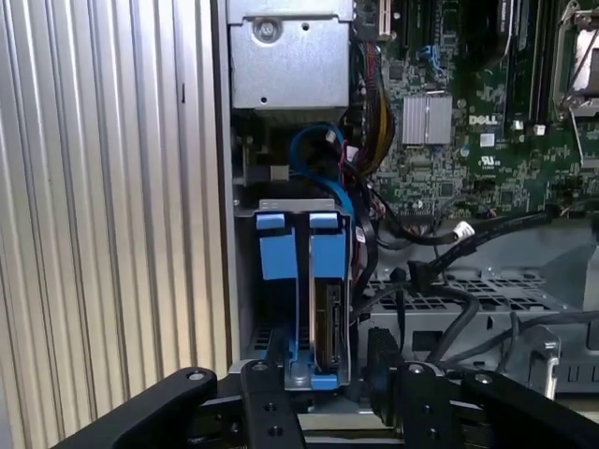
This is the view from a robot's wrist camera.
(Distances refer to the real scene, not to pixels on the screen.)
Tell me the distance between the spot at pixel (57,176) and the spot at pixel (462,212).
15.8 inches.
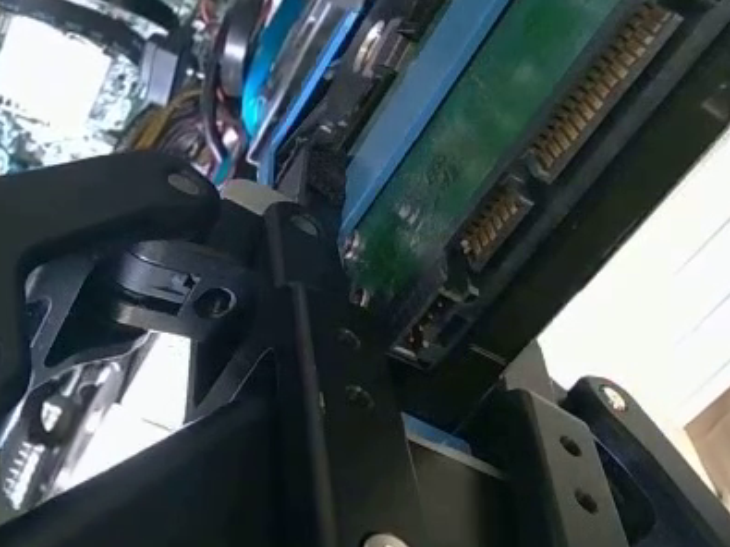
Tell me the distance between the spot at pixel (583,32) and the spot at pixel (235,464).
2.6 inches.
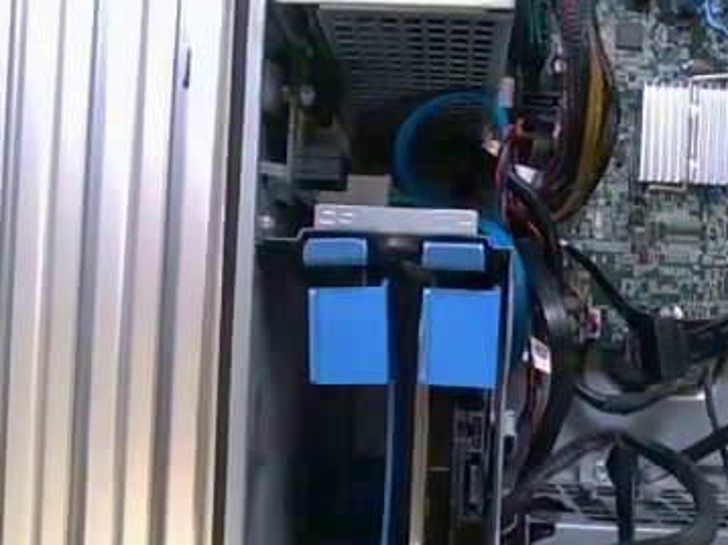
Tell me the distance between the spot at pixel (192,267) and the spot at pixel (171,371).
1.9 inches.
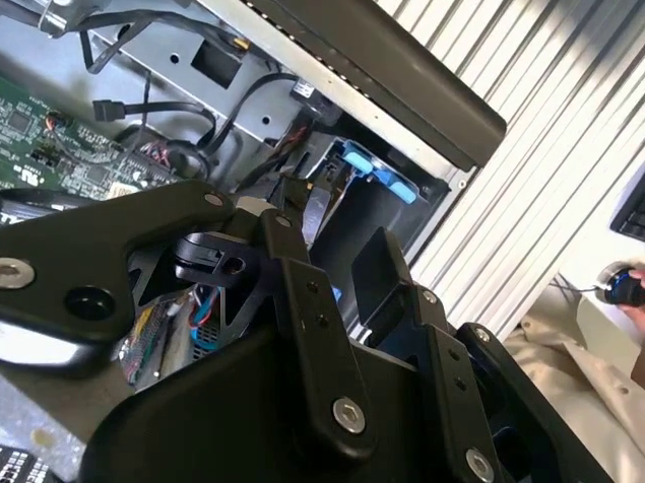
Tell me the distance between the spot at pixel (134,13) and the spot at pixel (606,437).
29.7 inches.
